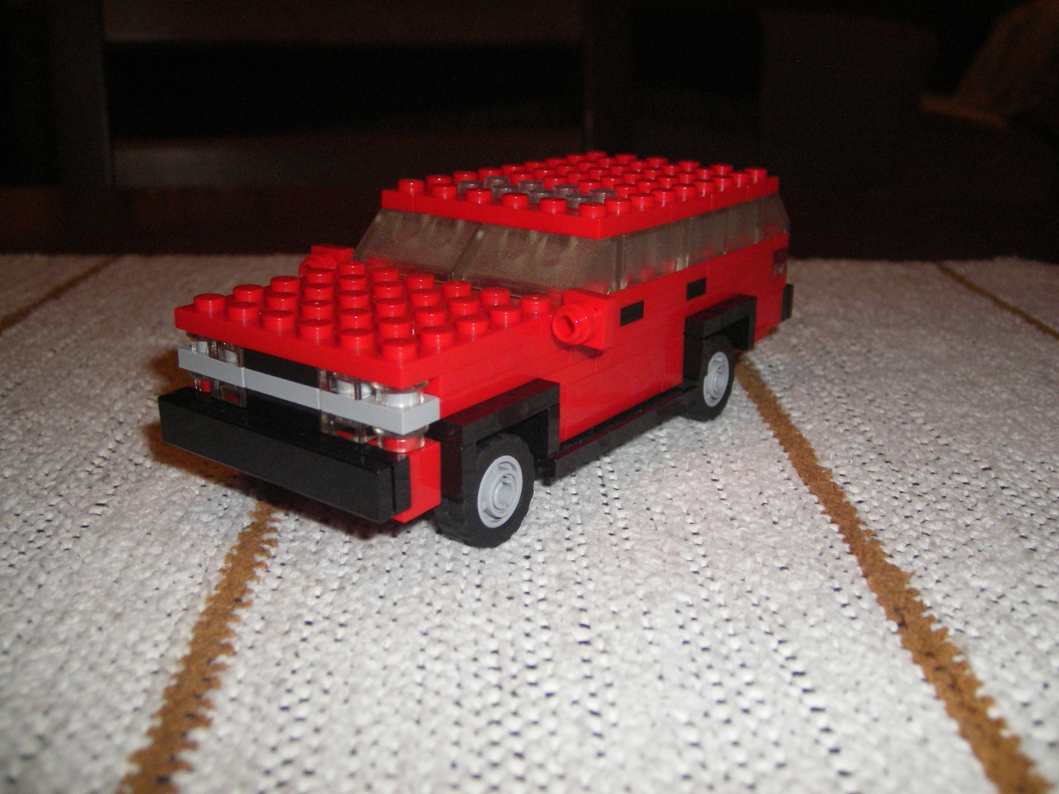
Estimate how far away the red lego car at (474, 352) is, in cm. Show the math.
Opposite edges: (250, 474), (775, 177)
True span ~ 11.6 cm
Span in pixels = sqrt((775 - 250)**2 + (474 - 177)**2) = 603 px
Focal length ~ 1070 px
Distance from the camera = focal length * true span / span in pixels = 1070 * 11.6 / 603 = 20.6 cm
